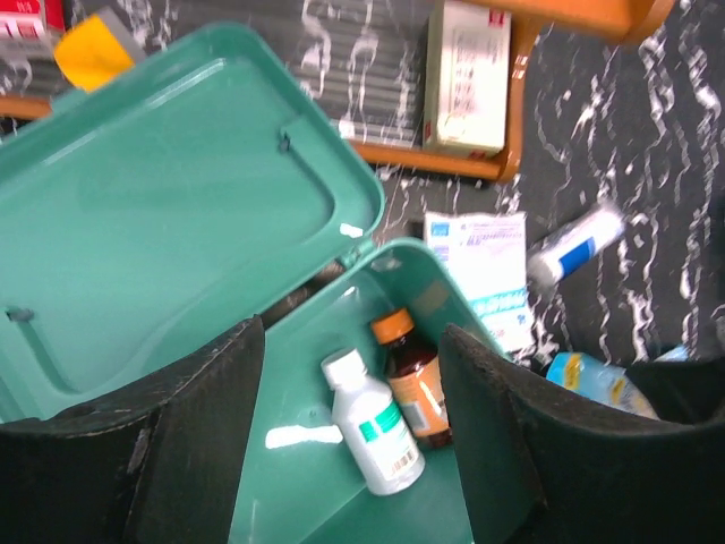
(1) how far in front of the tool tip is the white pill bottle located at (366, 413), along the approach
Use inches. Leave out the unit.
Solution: 1.6
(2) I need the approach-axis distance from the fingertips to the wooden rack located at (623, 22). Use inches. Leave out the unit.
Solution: 6.5
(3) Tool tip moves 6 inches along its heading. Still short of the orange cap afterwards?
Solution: No.
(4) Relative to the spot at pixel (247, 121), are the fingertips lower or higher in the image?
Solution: Lower.
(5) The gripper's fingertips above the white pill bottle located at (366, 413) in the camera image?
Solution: Yes.
